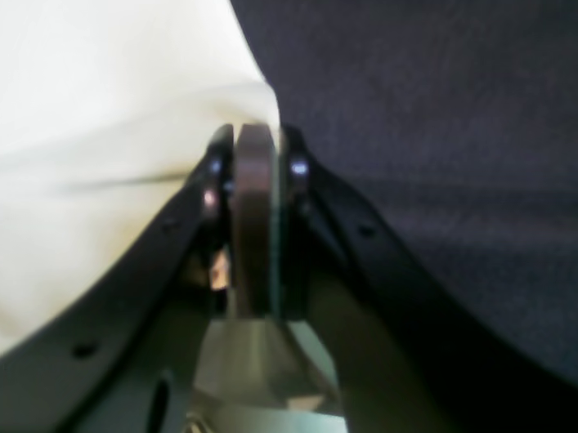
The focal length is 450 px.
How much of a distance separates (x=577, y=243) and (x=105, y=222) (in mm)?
160

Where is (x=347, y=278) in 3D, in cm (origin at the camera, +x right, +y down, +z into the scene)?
(1.0, 1.0, 7.6)

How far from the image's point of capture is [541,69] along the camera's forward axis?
5.95 inches

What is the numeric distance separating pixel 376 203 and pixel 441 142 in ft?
0.100

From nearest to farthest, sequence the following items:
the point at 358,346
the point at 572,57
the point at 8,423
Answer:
the point at 8,423
the point at 358,346
the point at 572,57

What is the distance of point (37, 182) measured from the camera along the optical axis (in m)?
0.151

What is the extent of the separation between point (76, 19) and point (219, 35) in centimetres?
5.5

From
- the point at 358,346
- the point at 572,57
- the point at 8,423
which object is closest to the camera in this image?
the point at 8,423

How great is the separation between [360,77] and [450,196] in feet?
0.170

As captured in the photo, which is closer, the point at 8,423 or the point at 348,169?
the point at 8,423

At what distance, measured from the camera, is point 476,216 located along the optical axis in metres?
0.158

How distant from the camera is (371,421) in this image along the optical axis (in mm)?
73

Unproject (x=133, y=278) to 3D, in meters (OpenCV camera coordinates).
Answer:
(-0.025, 0.010, 0.071)

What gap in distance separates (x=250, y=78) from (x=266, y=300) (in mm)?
86

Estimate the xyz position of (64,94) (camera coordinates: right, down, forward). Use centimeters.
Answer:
(-8.0, -4.3, 15.2)

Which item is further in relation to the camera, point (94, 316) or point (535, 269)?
point (535, 269)

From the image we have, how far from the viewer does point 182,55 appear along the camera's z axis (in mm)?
153

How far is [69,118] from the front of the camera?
0.150m

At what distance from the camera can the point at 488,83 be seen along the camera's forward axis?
0.153 meters

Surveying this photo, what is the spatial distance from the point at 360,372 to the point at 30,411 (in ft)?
0.158

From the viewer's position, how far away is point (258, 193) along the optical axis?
0.300 feet

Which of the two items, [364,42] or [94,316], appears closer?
[94,316]

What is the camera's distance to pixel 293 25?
0.155 metres
